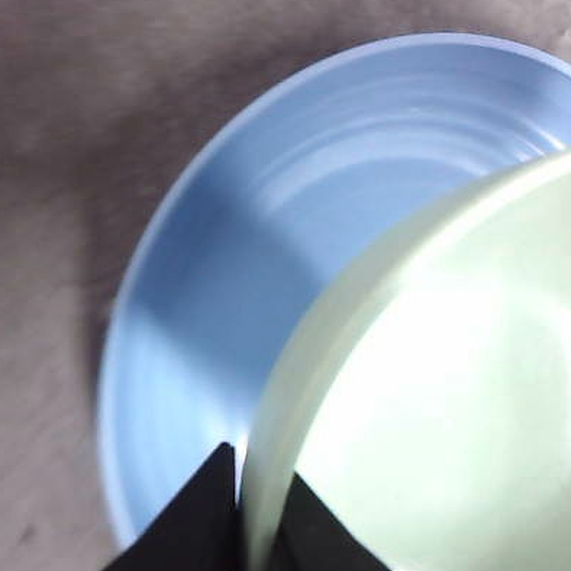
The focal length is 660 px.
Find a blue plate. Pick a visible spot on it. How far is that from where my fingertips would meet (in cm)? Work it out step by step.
Where the fingertips would meet: pixel (252, 461), depth ≈ 12.3 cm
Blue plate: pixel (392, 122), depth ≈ 19.6 cm
Forward = object depth − fingertip depth = 19.6 − 12.3 = 7.3 cm
Right of the fingertips ≈ 4.2 cm
Down from the fingertips ≈ -8.4 cm
Total distance = √(forward² + right² + down²) = √(7.3² + 4.2² + (-8.4)²) = 11.9 cm
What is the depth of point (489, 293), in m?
0.157
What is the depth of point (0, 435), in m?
0.183
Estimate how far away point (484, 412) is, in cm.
16.9
